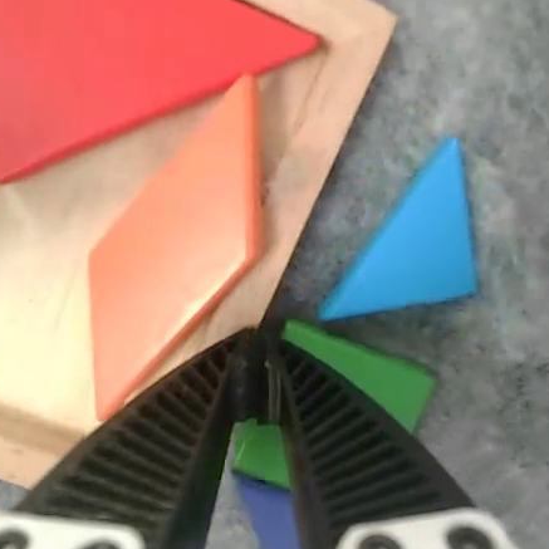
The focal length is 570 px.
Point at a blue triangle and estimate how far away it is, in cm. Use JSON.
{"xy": [418, 245], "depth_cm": 12.4}
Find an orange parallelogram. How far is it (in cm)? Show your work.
Location: (179, 245)
Opposite edges: (128, 205), (227, 293)
Size in the image = sqrt((227 - 128)**2 + (293 - 205)**2) = 132 px
Actual size ~ 3.0 cm
Depth = focal length * actual size / size in the image = 570 * 3.0 / 132 = 13.0 cm
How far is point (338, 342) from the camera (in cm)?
12.7
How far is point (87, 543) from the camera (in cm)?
7.2
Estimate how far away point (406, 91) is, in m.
0.126
